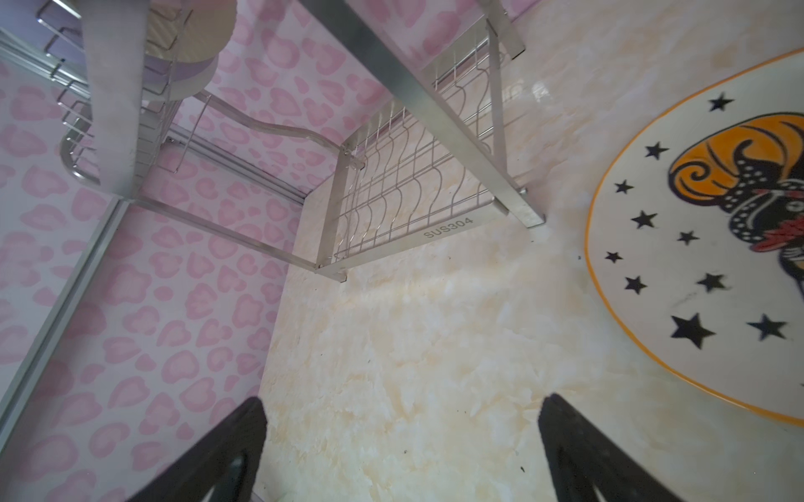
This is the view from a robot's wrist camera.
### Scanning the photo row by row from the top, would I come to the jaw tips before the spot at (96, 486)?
yes

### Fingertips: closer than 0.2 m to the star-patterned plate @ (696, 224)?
no

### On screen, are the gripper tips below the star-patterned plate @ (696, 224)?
yes

